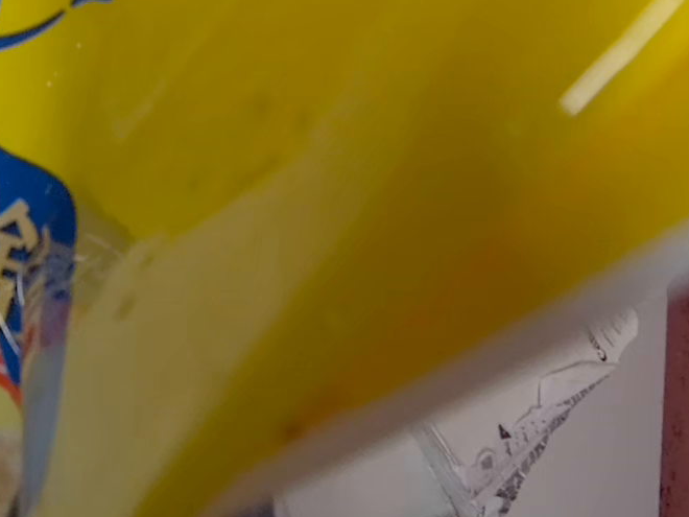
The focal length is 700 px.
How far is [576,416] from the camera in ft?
1.856

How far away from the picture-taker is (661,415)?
0.648 m

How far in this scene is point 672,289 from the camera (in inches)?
25.39

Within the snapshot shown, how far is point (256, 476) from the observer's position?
84mm

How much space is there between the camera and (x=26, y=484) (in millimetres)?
76

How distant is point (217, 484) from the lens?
0.080 metres
